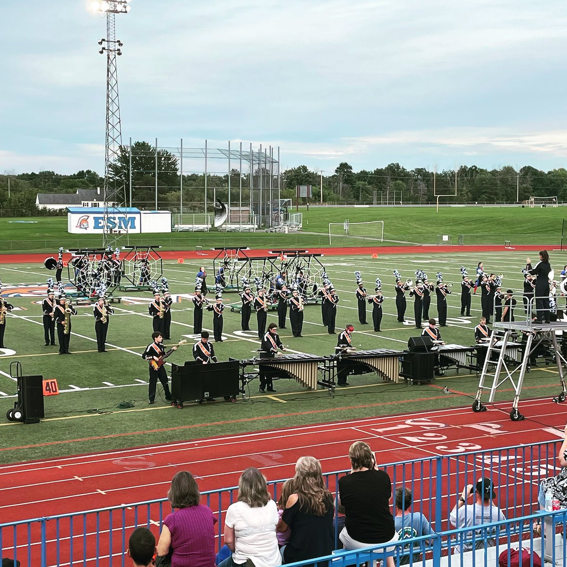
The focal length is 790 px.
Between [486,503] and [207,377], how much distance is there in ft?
29.5

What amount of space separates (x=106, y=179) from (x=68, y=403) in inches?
1070

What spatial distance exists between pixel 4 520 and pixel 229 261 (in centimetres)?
2948

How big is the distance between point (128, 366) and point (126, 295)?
52.9 ft

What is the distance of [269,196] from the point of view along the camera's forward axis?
79.1m

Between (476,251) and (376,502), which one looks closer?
(376,502)

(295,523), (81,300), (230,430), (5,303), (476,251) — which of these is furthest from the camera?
(476,251)

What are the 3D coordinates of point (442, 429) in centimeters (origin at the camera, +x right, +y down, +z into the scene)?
(291, 268, 1444)

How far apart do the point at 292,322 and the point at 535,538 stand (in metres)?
17.7

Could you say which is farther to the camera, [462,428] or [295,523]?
[462,428]

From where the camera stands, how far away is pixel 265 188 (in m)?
78.8

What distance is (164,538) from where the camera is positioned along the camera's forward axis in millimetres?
5938

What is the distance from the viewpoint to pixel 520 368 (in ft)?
65.0

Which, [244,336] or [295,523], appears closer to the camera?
[295,523]

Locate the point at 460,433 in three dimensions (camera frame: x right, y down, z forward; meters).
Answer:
(3.17, 2.70, 14.09)

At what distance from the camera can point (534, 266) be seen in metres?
47.4

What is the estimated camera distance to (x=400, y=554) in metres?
6.76

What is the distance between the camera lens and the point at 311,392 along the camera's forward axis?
58.1 ft

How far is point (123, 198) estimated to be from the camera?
242 feet

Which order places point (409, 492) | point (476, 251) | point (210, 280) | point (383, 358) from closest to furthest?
point (409, 492), point (383, 358), point (210, 280), point (476, 251)

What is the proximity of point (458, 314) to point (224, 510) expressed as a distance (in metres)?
21.9

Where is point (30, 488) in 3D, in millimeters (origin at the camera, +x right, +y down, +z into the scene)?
(-3588, 2911, 11156)

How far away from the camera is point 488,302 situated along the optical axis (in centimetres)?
2939
